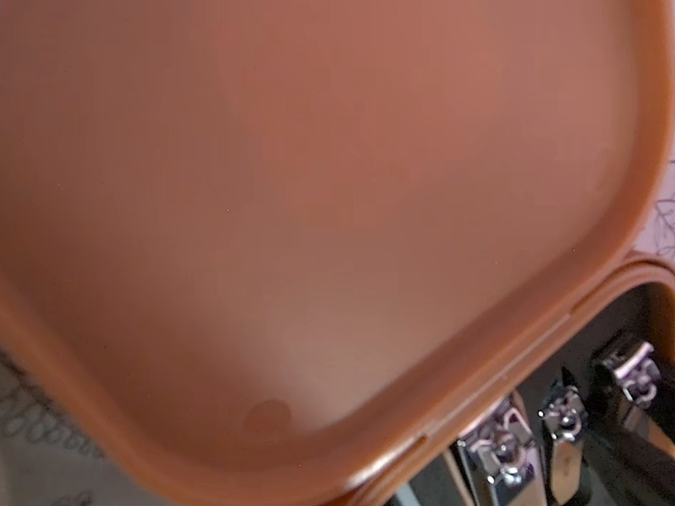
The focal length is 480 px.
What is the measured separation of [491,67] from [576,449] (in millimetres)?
86

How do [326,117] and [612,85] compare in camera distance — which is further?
[612,85]

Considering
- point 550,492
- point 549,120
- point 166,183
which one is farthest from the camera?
point 550,492

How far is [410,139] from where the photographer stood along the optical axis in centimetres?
7.3

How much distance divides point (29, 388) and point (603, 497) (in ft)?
0.446

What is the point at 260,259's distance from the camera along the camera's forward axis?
0.069 metres

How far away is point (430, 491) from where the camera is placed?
0.293 ft

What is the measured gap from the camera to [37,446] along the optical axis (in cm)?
7.3

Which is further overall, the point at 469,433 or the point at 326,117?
the point at 469,433

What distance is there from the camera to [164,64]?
0.058m

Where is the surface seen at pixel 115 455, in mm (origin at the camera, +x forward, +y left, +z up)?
(68, 30, -26)

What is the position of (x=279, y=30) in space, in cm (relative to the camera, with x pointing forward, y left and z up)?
(6.1, 0.7, 2.6)

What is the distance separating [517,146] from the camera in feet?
0.272

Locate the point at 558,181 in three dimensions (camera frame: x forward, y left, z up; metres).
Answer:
(0.091, -0.045, 0.013)

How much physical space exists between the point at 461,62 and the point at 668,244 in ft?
0.311

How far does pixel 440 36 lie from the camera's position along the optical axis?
0.229 feet

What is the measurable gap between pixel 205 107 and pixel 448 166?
0.125 feet

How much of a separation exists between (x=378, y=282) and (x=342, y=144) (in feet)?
0.073

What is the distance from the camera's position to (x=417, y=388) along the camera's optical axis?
8.5 cm

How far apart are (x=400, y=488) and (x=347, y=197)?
0.166 ft

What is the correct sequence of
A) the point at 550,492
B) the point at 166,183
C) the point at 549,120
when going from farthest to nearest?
the point at 550,492, the point at 549,120, the point at 166,183

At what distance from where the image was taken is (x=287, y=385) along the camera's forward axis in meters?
0.077

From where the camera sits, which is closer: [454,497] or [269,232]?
[269,232]
